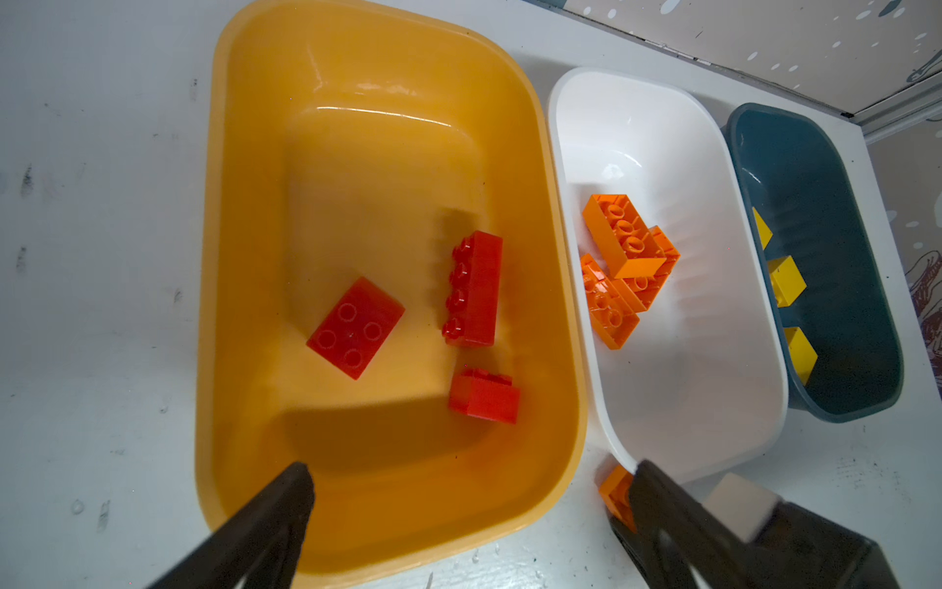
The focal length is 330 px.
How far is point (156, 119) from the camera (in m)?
0.185
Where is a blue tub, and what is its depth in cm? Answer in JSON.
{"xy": [840, 254], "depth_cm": 31.4}
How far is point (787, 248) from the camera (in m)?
0.348
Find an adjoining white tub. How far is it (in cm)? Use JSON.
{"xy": [714, 356], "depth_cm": 26.1}
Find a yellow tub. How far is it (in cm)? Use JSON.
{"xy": [244, 254], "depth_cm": 14.9}
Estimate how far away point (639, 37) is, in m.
0.386
